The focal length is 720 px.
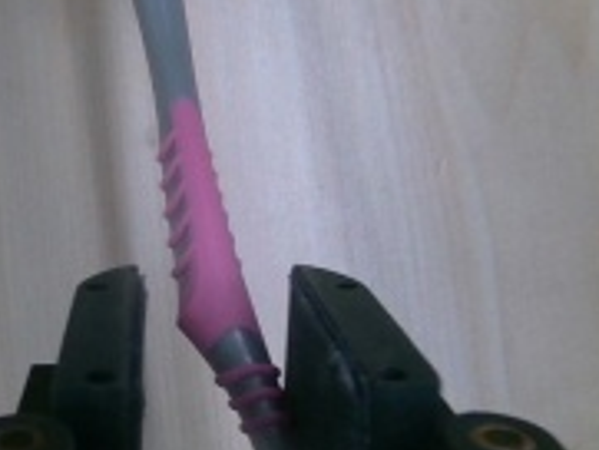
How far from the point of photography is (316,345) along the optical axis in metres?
0.089

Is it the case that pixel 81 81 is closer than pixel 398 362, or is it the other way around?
pixel 398 362

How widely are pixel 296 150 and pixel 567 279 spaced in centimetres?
7.6

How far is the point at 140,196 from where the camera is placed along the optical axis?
0.182 metres

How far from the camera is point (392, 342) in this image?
0.277 feet

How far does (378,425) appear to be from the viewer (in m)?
0.076

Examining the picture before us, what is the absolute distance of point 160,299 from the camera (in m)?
0.179

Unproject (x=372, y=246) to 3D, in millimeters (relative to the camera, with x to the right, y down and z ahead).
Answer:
(18, 6, 191)

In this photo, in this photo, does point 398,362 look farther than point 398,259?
No

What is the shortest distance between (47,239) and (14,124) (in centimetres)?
3.1

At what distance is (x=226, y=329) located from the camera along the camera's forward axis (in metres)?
0.094

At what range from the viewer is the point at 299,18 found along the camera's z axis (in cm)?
19.4

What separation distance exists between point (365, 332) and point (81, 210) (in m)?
0.113

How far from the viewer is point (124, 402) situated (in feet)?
0.240

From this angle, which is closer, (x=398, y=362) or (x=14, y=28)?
(x=398, y=362)

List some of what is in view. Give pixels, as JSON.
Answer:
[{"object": "toothbrush", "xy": [196, 213]}]

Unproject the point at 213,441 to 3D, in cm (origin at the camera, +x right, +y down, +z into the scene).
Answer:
(-2.2, 5.5, 17.8)
